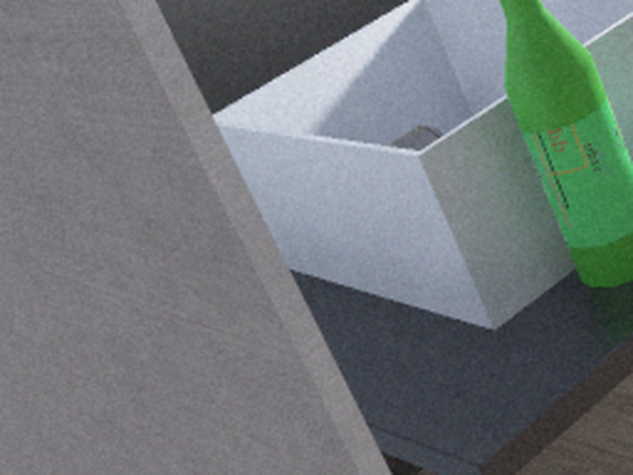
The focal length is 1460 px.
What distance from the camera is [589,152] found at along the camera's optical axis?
1155 mm

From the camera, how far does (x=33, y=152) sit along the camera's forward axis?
1158 mm

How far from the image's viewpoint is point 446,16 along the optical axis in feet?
5.232

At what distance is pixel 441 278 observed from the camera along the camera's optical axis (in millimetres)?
1255

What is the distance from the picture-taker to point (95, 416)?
1.486 m

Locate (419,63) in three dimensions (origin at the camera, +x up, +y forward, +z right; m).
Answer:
(0.194, 1.621, 0.113)

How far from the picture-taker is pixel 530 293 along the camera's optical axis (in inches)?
48.82

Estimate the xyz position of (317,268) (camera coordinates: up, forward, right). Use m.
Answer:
(-0.031, 1.474, 0.002)

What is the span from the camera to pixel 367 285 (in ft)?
4.580

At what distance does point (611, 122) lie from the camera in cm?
116.6

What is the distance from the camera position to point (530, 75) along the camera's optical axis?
1.139 m

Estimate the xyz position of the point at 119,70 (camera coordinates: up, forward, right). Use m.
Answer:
(0.102, 0.927, -0.118)
